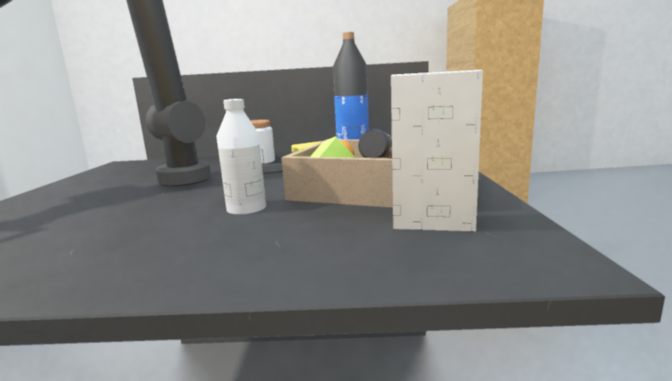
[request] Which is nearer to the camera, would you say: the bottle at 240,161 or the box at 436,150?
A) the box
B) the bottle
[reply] A)
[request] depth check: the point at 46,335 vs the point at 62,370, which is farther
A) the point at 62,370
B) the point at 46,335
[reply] A)
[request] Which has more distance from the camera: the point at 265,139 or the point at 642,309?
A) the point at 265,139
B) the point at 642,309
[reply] A)
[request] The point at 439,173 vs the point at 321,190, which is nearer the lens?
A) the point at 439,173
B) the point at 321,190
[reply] A)
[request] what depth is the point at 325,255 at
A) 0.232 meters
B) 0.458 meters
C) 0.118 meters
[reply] B)
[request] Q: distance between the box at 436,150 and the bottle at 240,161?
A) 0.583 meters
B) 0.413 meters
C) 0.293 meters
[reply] C)
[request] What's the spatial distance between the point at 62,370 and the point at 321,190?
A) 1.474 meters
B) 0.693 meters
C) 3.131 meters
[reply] A)
